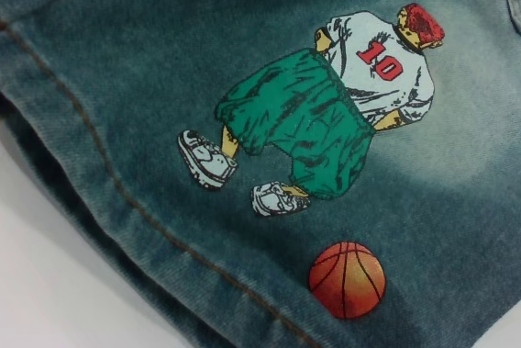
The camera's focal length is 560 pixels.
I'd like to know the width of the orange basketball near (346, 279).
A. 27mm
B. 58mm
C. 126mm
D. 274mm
A.
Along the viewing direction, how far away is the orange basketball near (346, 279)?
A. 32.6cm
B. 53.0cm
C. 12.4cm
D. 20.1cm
D.
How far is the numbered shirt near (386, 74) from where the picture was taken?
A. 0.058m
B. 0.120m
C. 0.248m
C.
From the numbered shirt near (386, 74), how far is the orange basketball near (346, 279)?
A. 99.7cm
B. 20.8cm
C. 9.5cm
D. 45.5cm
C.
